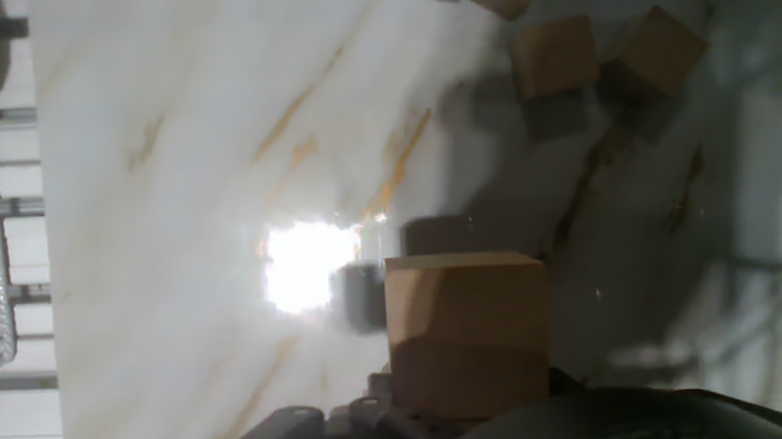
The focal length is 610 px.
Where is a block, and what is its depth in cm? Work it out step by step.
Position in the image: (555, 62)
Opposite edges: (513, 67), (595, 48)
Size in pixels = √((595 - 513)² + (67 - 48)²) = 84 px
Real size ≈ 3.6 cm
Depth = focal length × real size / size in pixels = 610 × 3.6 / 84 = 26.1 cm
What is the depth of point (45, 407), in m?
0.32
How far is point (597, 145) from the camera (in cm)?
30.2
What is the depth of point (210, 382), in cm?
31.6
